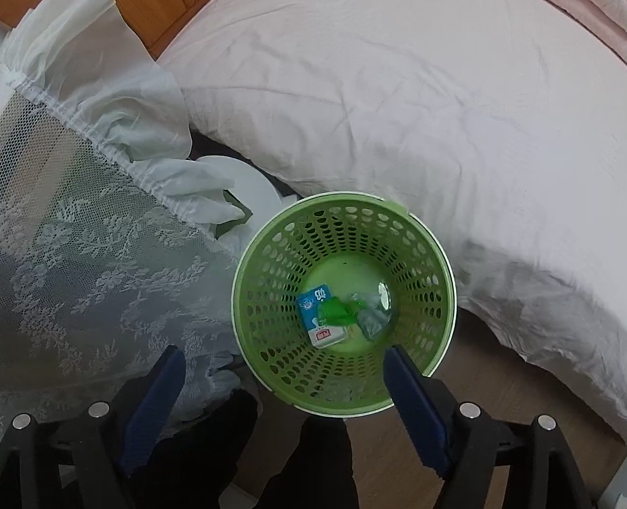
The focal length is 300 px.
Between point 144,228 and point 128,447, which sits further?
point 144,228

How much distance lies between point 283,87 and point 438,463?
0.493 m

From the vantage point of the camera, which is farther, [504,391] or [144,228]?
[504,391]

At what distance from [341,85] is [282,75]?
101mm

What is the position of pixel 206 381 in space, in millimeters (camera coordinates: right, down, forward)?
(-237, 285, 600)

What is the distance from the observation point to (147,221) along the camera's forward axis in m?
0.270

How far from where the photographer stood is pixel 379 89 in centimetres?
40.0

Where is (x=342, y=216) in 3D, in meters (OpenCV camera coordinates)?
(0.039, -0.052, 0.401)

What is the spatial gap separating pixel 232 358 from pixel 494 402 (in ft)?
2.620

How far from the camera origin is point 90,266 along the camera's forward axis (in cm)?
23.9

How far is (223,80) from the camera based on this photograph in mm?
453

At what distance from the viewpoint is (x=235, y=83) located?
447mm

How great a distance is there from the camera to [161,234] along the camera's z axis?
29.5cm

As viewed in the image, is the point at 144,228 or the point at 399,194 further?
the point at 399,194

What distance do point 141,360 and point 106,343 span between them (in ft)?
0.261

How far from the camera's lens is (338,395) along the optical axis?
352mm

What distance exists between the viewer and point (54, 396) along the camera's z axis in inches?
9.53

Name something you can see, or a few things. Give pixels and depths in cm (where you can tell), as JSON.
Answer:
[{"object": "blue-and-white carton", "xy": [312, 314], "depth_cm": 54.0}, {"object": "white plate", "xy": [246, 186], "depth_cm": 50.1}, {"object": "green perforated waste basket", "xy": [280, 340], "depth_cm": 43.8}, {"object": "clear wrapper", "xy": [374, 319]}]
